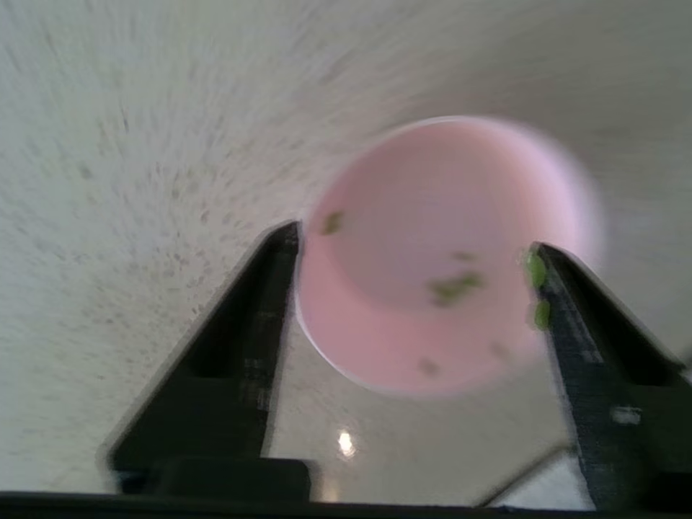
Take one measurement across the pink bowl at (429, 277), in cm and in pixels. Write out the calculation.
Real size ≈ 13.9 cm
Endpoints: (364, 385), (523, 125)
Size in pixels = √((523 − 364)² + (385 − 125)²) = 305 px
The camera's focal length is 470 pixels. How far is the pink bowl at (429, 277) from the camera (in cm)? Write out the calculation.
Distance = focal length × real size / size in pixels = 470 × 13.9 / 305 = 21.4 cm
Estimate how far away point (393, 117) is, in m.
0.20
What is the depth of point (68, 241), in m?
0.20
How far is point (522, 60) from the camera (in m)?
0.20
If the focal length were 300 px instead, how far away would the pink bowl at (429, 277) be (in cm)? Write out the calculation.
Distance = focal length × real size / size in pixels = 300 × 13.9 / 305 = 13.7 cm
